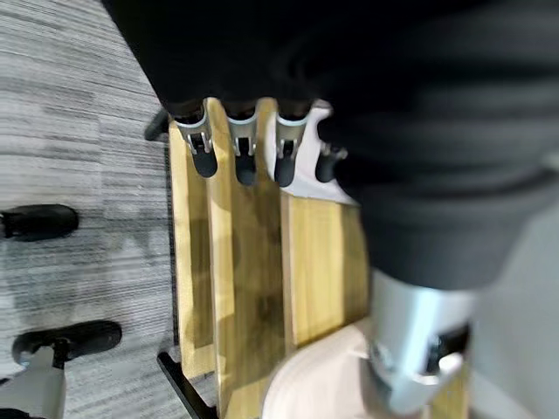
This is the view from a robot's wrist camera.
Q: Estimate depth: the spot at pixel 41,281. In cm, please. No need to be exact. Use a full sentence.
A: The distance between the lens and the spot at pixel 41,281 is 51 centimetres.
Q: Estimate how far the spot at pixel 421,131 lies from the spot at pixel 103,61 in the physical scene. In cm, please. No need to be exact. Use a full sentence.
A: The distance from the spot at pixel 103,61 to the spot at pixel 421,131 is 72 centimetres.
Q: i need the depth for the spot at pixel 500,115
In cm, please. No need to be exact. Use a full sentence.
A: The spot at pixel 500,115 lies at roughly 6 centimetres from the camera.
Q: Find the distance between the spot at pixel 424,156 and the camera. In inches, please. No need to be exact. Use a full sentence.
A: Looking through the camera, the spot at pixel 424,156 is about 3 inches away.
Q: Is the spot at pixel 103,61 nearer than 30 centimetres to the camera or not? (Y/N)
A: N
